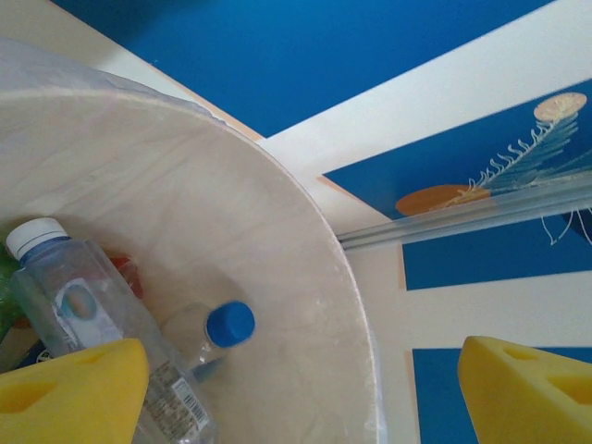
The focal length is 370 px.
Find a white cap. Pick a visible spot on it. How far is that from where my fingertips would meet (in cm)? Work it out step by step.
Where the fingertips would meet: pixel (302, 356), depth ≈ 9.4 cm
White cap: pixel (33, 231), depth ≈ 22.8 cm
Forward = object depth - fingertip depth = 22.8 - 9.4 = 13.4 cm
Right of the fingertips ≈ -16.8 cm
Down from the fingertips ≈ -2.8 cm
Distance = √(forward² + right² + down²) = √(13.4² + (-16.8)² + (-2.8)²) = 21.7 cm
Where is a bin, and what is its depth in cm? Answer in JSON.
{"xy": [139, 171], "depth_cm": 19.4}
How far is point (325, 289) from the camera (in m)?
0.242
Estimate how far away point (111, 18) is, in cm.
30.8
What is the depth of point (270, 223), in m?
0.233
